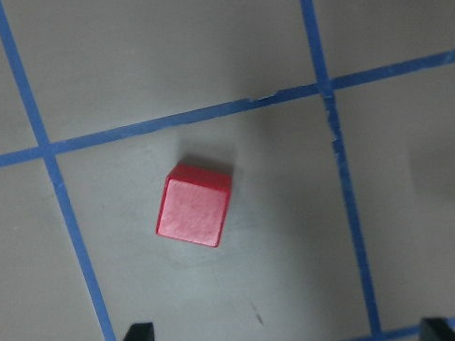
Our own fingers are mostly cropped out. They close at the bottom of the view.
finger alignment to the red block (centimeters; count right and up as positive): -5, +2
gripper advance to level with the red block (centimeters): 13
